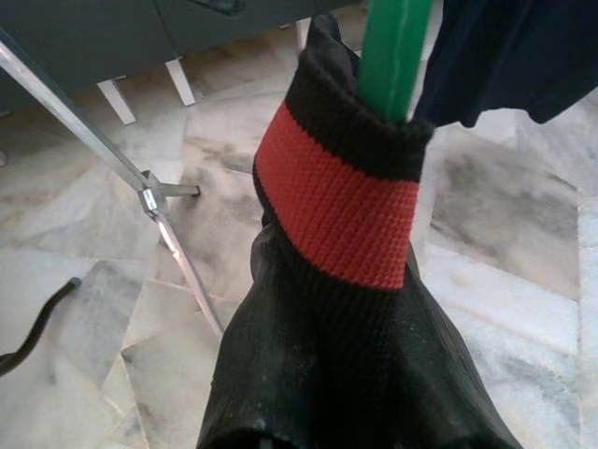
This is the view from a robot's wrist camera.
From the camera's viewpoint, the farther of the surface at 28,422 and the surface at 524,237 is the surface at 524,237.
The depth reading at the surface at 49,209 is 95 centimetres.
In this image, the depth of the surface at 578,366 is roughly 67 centimetres.
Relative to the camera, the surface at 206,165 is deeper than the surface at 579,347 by 29 centimetres.
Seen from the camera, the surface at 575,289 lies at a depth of 74 centimetres.
